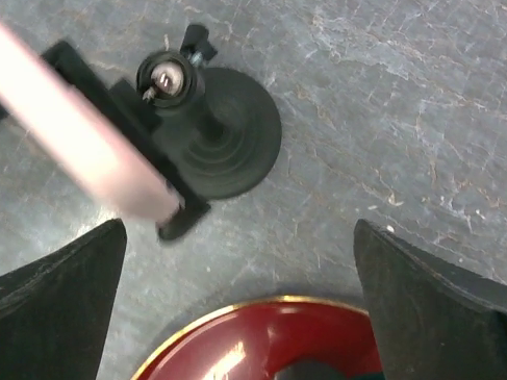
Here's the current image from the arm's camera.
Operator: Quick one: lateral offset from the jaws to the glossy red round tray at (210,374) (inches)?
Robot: Something like 1.0 inches to the left.
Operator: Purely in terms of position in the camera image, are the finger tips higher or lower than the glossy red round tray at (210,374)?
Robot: The finger tips are higher in the camera image.
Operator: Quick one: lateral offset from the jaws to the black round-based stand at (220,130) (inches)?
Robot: Something like 0.7 inches to the left.
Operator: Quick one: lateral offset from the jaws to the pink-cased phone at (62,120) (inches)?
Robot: Something like 1.7 inches to the left.
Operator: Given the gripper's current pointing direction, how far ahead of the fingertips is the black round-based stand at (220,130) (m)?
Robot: Still 0.156 metres.
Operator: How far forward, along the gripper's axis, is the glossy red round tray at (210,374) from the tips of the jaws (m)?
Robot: The glossy red round tray at (210,374): 0.009 metres.
